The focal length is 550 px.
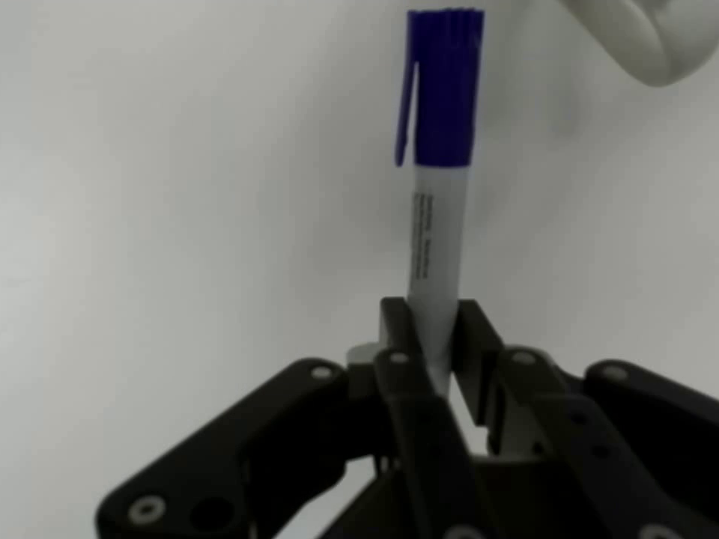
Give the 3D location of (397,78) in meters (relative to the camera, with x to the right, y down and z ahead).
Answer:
(0.018, -0.090, 0.262)

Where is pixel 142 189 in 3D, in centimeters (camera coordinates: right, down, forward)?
(-11.2, -4.1, 27.9)

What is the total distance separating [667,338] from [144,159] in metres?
0.313

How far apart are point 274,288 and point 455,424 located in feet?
0.726

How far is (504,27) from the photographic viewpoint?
0.255 m

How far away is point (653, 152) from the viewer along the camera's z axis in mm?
285

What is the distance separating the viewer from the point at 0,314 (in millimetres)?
307

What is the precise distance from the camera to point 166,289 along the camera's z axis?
305mm

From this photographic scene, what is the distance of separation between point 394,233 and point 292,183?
2.39 inches

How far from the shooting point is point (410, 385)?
0.385 feet

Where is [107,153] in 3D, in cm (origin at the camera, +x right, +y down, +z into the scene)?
(-12.6, -5.8, 27.0)

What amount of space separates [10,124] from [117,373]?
0.153 meters

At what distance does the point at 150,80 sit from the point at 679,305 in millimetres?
312

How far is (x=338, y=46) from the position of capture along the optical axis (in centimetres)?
25.4

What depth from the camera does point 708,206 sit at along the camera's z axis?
0.300 metres

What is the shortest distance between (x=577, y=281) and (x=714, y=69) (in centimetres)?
12.1

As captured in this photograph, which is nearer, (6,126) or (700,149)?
(6,126)

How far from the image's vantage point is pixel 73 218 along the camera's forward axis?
0.931 feet

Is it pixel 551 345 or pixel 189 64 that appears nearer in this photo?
pixel 189 64

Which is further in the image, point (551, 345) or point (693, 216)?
point (551, 345)

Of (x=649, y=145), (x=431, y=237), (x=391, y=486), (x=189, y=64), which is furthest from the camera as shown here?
(x=649, y=145)

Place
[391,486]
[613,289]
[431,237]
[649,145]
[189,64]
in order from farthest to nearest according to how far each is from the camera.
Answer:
[613,289]
[649,145]
[189,64]
[431,237]
[391,486]

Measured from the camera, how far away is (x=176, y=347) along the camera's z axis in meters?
0.322
